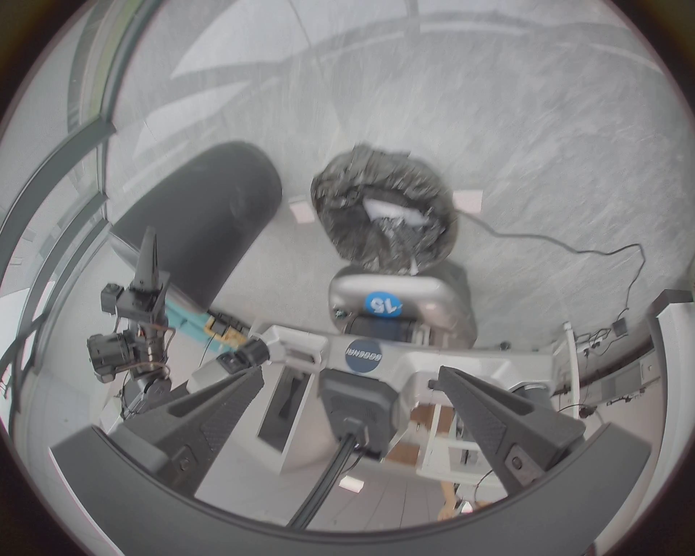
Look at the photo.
The distance from the camera to the surface at (466, 233) is 0.497 m.
The surface at (489, 327) is at a depth of 0.842 m.
The 3D distance between the surface at (425, 182) and the surface at (188, 241) comes to 0.444 m.
